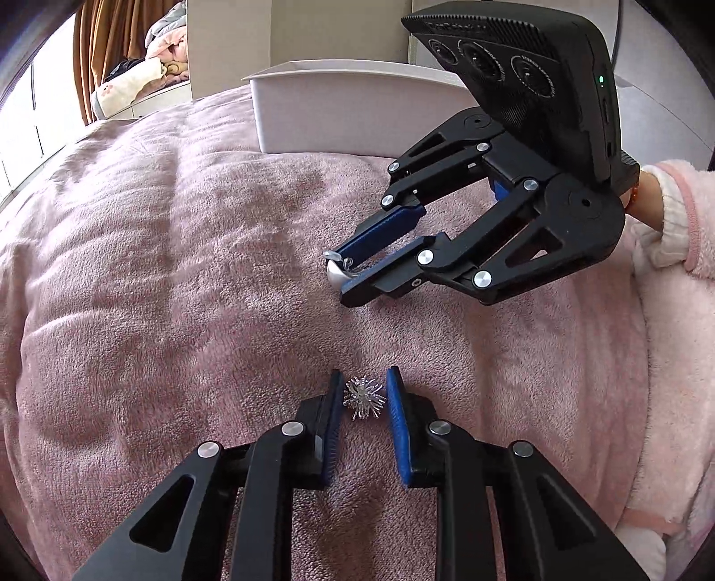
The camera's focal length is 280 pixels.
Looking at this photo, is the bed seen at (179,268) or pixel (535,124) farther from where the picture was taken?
The bed seen at (179,268) is deeper.
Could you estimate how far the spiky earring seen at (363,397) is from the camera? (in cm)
Roughly 11.6 centimetres.
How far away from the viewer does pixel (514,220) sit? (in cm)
Looks like 10.1 centimetres.
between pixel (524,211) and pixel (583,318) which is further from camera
That's pixel (583,318).
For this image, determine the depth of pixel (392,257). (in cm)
The depth is 12.6 centimetres.
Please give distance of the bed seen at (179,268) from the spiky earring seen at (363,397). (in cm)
Straight line: 13.3 centimetres.
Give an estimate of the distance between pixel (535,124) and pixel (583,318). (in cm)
15.7 centimetres
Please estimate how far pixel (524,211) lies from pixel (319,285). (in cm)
Approximately 11.3 centimetres.
